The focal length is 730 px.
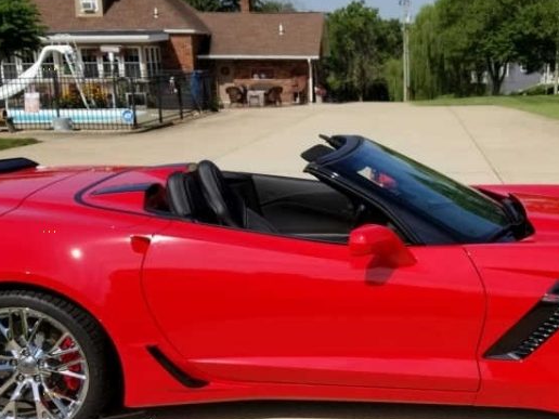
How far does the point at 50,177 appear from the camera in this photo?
4.03 m

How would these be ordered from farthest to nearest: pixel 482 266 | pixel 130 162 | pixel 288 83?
pixel 288 83, pixel 130 162, pixel 482 266

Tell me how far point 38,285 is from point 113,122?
18649mm

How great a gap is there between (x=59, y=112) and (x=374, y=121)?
9297 millimetres

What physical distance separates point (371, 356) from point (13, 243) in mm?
1574

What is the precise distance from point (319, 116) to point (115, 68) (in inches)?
552

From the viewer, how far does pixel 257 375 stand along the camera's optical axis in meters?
3.13

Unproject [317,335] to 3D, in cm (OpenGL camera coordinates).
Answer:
(16, -52, -303)

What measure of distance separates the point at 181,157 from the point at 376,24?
45203 mm

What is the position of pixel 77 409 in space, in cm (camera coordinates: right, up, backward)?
(-88, -88, -325)

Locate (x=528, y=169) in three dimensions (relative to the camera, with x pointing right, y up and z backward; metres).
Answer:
(3.98, 0.64, -11.43)

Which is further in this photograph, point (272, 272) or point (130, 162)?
point (130, 162)

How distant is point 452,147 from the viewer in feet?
47.4

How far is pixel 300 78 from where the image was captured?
4114cm

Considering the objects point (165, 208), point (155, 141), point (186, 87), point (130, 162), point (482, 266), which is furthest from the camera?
point (186, 87)

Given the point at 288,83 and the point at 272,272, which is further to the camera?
the point at 288,83

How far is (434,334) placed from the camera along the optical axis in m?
2.95

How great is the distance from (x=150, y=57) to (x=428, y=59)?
761 inches

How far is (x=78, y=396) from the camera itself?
3247 millimetres

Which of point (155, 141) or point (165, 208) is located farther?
point (155, 141)

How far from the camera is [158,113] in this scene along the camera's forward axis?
80.8ft

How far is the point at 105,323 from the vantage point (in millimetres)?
3125

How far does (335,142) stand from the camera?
381 cm
